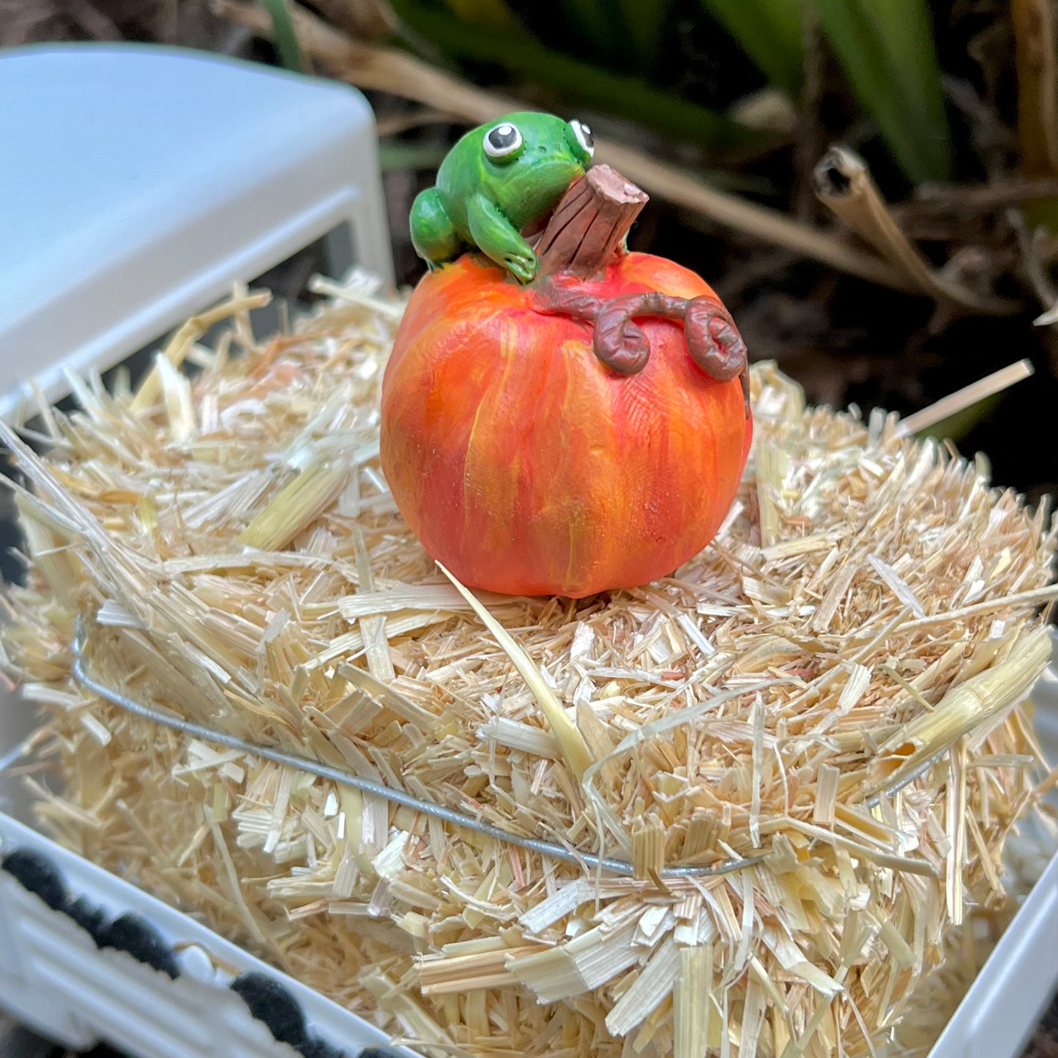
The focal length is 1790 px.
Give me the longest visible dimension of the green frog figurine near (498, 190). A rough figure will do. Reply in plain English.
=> I make the green frog figurine near (498, 190) about 2 cm.
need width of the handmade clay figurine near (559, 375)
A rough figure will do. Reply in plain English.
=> Close to 3 cm.
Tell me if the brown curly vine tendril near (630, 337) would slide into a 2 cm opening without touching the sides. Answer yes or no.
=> yes
